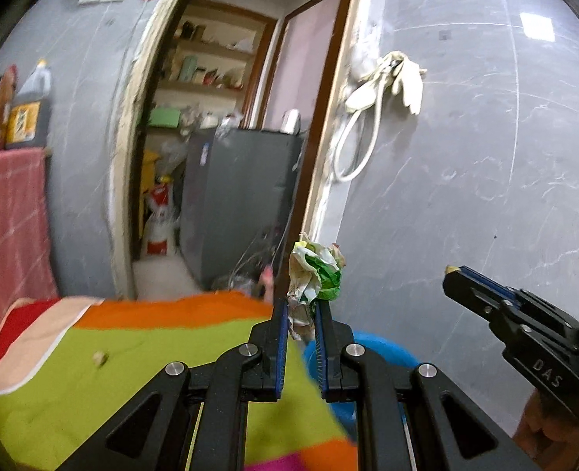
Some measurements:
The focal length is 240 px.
| closer one (the surface at <380, 315>, the surface at <111, 179>) | surface at <111, 179> |
| 3D distance between the surface at <314, 195> and the surface at <111, 179> (mm) | 729 |
| distance camera to the surface at <245, 395> (mm) | 65 |
| the surface at <314, 195> minus the surface at <442, 351> depth (mm) | 354 |
| the surface at <450, 136> z distance from camera (mm) | 569 |
